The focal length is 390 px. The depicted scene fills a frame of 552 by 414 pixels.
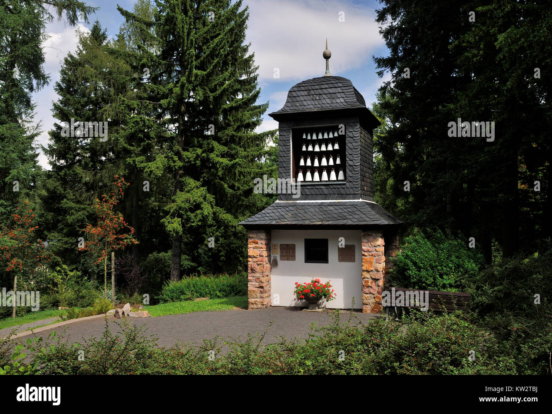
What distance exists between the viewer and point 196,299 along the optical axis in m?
14.4

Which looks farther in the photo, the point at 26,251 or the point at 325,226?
the point at 26,251

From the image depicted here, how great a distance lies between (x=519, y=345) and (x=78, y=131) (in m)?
20.6

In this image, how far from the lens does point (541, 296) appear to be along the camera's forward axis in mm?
6920

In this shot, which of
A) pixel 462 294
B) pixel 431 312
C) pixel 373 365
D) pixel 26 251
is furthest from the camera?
pixel 26 251

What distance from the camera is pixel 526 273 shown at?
25.3 feet

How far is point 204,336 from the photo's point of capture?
831cm

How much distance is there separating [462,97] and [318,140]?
4.52 meters

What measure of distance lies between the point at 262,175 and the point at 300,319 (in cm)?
1045

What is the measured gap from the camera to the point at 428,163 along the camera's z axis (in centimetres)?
1380

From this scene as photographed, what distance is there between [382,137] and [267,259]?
324 inches

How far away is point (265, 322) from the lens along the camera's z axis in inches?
373

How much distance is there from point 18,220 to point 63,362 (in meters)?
12.0

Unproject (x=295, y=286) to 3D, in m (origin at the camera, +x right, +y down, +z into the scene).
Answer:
(0.58, 2.32, 11.28)

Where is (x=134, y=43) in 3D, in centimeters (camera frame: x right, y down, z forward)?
(-812, -940, 2230)

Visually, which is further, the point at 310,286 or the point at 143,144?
the point at 143,144

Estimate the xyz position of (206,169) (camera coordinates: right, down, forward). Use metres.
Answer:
(-3.19, -1.74, 17.87)

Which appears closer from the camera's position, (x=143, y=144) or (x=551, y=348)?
(x=551, y=348)

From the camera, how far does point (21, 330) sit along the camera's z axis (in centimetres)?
1012

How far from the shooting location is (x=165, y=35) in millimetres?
17921

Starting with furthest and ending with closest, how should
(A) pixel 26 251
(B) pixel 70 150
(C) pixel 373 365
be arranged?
(B) pixel 70 150 > (A) pixel 26 251 > (C) pixel 373 365

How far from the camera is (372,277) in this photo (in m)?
10.3

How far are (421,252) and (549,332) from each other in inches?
189
